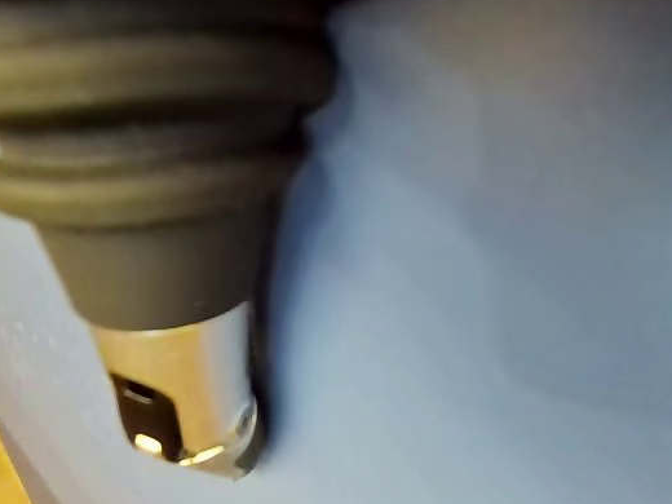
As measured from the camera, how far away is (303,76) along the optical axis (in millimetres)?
77

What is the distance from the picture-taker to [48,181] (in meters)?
0.077

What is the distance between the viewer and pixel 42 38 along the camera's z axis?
2.48 inches

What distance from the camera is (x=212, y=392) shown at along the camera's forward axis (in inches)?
4.57

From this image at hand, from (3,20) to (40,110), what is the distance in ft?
0.046

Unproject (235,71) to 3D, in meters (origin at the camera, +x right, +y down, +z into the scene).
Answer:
(-0.018, -0.032, 0.069)

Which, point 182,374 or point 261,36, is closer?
point 261,36

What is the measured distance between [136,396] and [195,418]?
18 millimetres

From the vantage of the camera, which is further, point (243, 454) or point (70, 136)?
point (243, 454)

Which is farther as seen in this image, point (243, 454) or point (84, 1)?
point (243, 454)

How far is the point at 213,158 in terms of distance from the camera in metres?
0.076

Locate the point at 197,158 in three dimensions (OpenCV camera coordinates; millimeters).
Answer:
(-27, -18, 75)

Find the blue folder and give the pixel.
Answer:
[527, 252]

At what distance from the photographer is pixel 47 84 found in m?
0.066

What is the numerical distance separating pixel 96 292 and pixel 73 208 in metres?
0.024

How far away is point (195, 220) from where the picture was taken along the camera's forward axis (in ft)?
0.276

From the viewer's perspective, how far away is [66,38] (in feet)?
0.207
